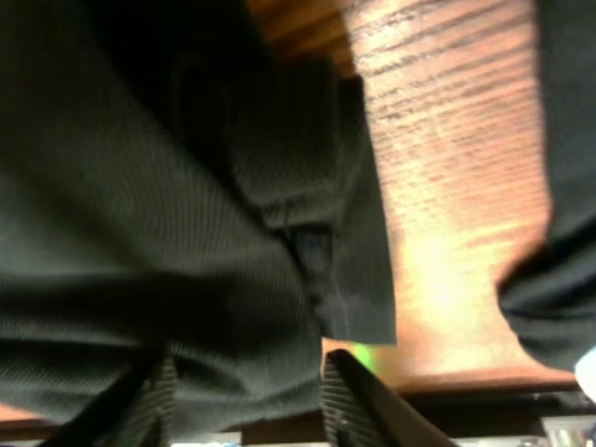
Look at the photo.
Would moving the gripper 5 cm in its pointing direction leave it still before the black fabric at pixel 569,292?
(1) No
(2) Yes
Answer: 1
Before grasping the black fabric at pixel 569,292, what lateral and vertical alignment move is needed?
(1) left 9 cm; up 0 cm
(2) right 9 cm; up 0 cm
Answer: 2
